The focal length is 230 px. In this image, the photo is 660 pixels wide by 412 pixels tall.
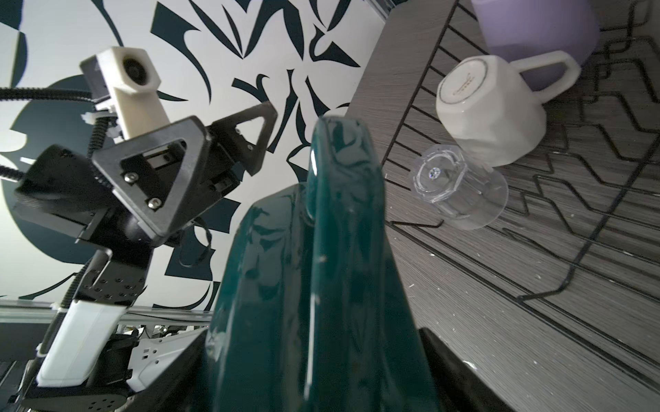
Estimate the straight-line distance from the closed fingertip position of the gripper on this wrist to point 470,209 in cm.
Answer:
24.4

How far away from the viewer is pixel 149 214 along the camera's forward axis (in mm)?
156

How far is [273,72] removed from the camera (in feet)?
1.863

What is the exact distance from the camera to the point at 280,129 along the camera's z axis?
629 millimetres

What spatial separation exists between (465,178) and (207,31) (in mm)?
559

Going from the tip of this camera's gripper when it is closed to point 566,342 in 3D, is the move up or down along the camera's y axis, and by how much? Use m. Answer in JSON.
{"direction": "down", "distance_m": 0.073}

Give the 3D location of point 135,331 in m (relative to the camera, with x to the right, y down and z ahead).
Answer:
(-0.319, 0.203, 0.404)

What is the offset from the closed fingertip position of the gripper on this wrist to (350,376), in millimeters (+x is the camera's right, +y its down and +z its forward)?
(7, -16, -44)

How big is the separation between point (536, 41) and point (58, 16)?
70.1cm

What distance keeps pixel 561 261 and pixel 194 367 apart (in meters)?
0.334

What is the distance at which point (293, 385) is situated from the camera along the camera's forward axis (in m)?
0.055

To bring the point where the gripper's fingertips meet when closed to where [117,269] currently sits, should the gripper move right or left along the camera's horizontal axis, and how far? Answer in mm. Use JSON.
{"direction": "left", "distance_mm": 227}

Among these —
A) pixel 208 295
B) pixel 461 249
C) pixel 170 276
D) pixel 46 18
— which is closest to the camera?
pixel 461 249

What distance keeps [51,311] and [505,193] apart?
93.5 centimetres

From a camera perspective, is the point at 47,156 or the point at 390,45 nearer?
the point at 47,156

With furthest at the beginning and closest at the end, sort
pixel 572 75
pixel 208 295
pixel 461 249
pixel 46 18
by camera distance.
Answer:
pixel 208 295
pixel 46 18
pixel 461 249
pixel 572 75

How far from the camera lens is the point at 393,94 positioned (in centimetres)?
49.9

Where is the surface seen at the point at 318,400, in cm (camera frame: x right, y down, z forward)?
(0.0, 3.9, 5.0)

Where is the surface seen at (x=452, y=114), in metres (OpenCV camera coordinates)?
(0.139, -0.089, 0.237)

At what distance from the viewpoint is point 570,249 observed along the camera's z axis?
0.769 ft

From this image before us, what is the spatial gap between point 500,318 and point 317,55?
0.624 meters

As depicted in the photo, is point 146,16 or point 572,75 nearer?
point 572,75

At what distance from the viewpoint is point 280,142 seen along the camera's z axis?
0.644 metres

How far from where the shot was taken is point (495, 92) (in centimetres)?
21.3

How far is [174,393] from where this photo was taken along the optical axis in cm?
6.1

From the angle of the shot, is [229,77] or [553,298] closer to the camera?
[553,298]

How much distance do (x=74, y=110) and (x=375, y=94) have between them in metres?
0.620
